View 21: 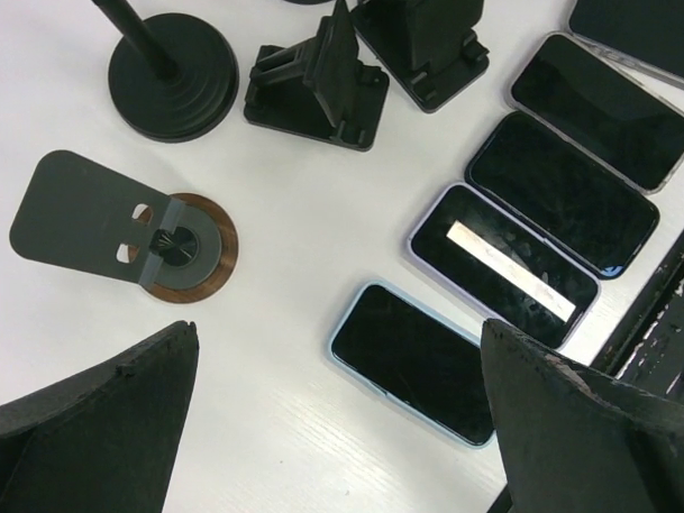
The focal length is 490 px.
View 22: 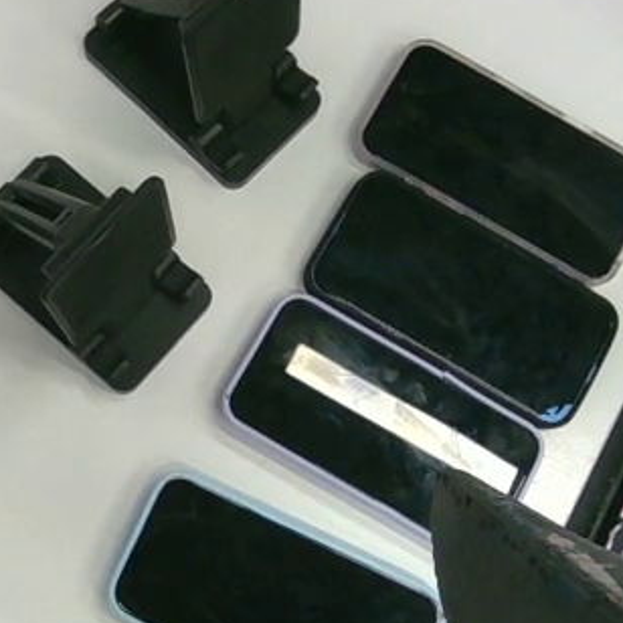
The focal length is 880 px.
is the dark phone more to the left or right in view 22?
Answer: Right.
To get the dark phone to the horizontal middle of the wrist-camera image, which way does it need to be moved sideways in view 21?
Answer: Left.
